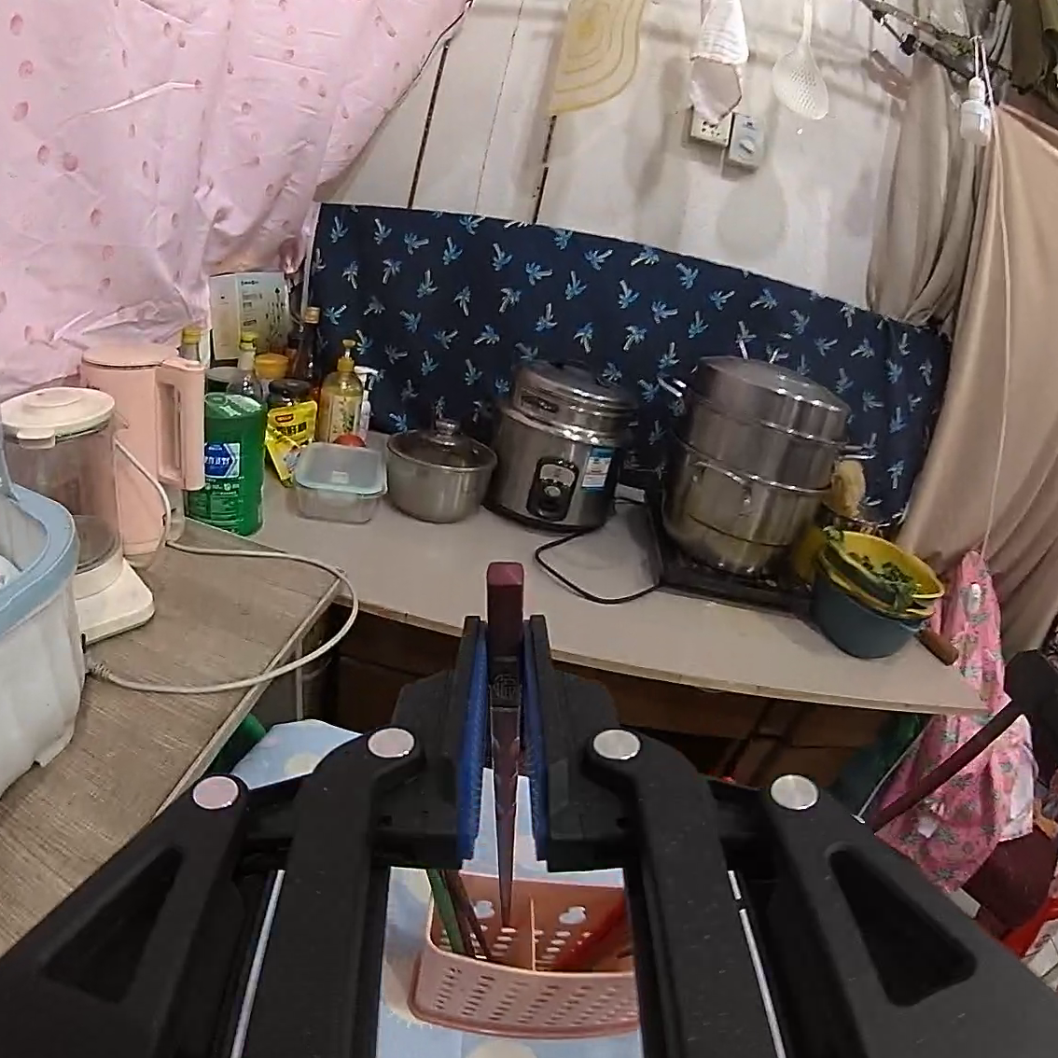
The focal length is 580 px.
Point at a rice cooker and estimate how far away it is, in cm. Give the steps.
Position in the image: (562, 422)
Edges: (497, 431), (620, 460)
Span in the image = sqrt((620 - 497)^2 + (460 - 431)^2) = 126 px
True span ≈ 21.8 cm
Distance from the camera = focal length * true span / span in the image = 580 * 21.8 / 126 = 100.3 cm
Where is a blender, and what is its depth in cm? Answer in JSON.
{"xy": [60, 430], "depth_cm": 40.6}
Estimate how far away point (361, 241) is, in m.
1.14
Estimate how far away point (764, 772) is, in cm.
88.1
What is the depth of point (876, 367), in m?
1.04
